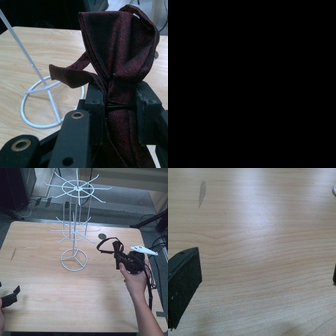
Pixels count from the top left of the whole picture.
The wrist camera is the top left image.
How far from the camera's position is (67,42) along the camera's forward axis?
46.0cm

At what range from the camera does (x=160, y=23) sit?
1.536m

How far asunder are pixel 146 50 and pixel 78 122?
0.190 feet

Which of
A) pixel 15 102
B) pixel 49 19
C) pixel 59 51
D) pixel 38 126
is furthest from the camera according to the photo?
pixel 49 19

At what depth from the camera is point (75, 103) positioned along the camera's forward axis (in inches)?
12.00

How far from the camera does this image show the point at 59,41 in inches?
18.80

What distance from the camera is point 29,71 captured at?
0.417m

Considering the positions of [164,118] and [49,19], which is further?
[49,19]

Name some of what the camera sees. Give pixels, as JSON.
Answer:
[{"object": "dark red bow tie", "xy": [121, 49]}]

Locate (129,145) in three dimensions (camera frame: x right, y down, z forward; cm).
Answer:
(2.5, 3.4, 8.1)

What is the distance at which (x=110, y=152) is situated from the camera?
83 mm

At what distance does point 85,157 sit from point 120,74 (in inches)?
2.05

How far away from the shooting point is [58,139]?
0.192 feet

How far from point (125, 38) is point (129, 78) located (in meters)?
0.025

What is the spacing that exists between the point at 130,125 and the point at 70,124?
0.122ft

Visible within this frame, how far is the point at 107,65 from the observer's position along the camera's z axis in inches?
3.71

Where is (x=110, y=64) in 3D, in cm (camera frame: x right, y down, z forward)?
(1.6, -1.2, 9.4)

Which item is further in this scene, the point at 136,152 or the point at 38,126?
the point at 38,126
